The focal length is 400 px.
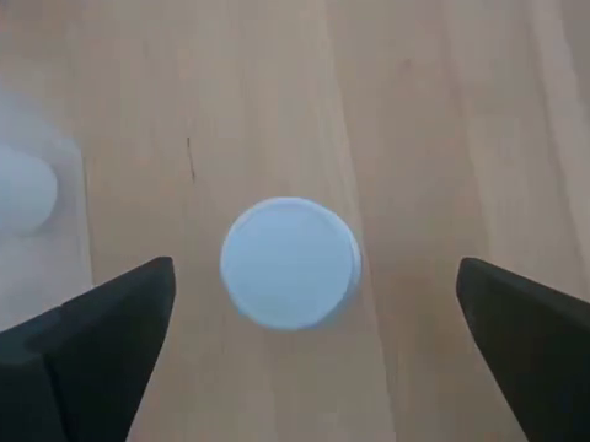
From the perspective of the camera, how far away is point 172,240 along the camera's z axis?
0.183 m

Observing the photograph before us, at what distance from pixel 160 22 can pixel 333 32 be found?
0.089 m

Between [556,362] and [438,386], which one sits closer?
[556,362]

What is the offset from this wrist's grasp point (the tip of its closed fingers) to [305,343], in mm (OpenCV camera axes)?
(-1, 34, 59)

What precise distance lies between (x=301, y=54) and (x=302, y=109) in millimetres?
27

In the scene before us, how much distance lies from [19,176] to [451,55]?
20.0 centimetres

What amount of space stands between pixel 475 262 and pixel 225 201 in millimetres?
112

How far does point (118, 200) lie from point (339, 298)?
0.135 m

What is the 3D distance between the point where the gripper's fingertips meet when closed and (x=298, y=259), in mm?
10

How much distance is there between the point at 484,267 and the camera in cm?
9.9

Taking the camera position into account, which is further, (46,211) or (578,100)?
(46,211)

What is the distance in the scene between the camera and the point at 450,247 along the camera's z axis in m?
0.164

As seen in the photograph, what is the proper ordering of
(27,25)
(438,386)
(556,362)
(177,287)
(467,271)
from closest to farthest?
(556,362) → (467,271) → (438,386) → (177,287) → (27,25)

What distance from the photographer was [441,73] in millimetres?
173

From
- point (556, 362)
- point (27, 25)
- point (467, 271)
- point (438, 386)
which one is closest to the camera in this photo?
point (556, 362)

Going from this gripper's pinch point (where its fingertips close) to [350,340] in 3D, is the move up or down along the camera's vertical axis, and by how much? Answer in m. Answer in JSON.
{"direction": "down", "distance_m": 0.032}

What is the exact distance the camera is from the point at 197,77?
0.626 ft

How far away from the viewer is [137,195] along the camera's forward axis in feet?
0.619

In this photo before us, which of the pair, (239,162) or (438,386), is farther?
(239,162)

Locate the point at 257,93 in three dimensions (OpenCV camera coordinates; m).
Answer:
(-0.018, -0.060, 0.185)

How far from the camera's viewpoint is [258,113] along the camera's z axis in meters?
0.184

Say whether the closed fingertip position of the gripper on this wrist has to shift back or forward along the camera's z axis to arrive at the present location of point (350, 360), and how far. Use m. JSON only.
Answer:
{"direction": "forward", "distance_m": 0.056}

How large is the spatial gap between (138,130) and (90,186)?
0.037m

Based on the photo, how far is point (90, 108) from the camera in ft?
0.650

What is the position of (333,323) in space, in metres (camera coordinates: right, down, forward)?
(0.016, 0.043, 0.168)

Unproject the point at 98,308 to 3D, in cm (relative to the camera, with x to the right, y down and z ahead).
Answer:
(-3.7, 1.7, 7.3)

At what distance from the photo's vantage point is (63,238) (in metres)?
0.192
